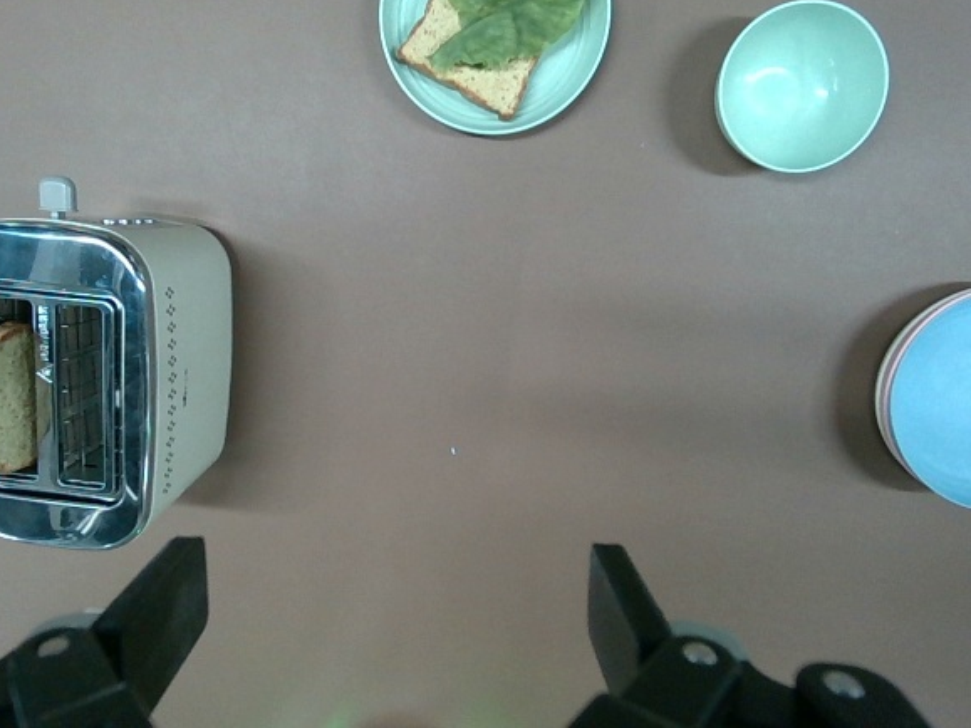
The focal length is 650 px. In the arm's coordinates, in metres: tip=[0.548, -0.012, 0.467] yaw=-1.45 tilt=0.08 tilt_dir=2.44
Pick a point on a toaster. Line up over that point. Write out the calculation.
Toaster: at (123, 299)
Where the gripper would land: (456, 329)
Offset right in the picture ≈ -0.230 m
Offset up in the picture ≈ 0.048 m
Picture right, in the arm's axes = (cos(yaw), sin(yaw)) = (cos(-1.45), sin(-1.45)) = (0.121, -0.993)
Picture up, in the arm's axes = (-sin(yaw), cos(yaw)) = (0.993, 0.121)
Move = offset right · picture right + offset up · picture up = -0.230 · (0.121, -0.993) + 0.048 · (0.993, 0.121) = (0.020, 0.234) m
Target = tip + move = (0.548, -0.012) + (0.020, 0.234) = (0.568, 0.222) m
Distance to move = √(0.020² + 0.234²) = 0.235 m
Lined up to begin with (within 0.02 m)? 0.235 ≥ 0.02, so no
